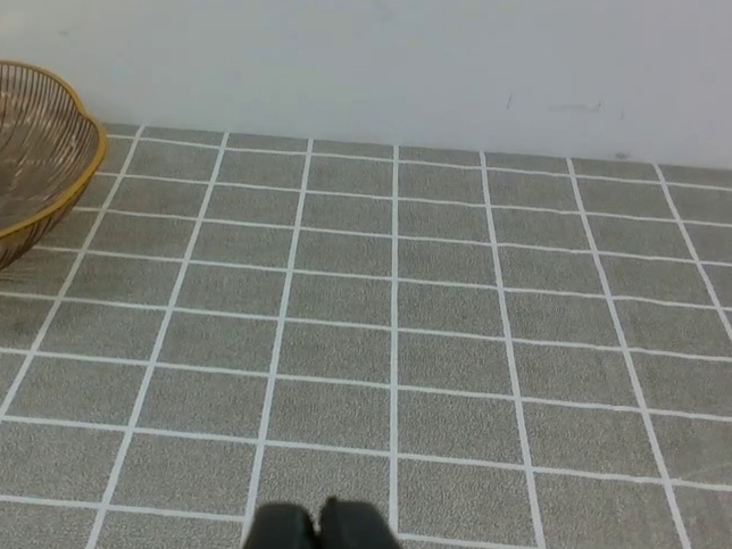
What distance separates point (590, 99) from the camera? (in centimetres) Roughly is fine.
60 centimetres.
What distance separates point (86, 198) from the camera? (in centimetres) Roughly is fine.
49 centimetres.
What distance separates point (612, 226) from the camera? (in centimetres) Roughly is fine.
53 centimetres.
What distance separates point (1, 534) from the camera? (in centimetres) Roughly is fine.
31 centimetres.
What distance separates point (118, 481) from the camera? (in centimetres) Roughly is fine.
33 centimetres.
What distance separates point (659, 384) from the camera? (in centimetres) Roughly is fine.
42 centimetres.
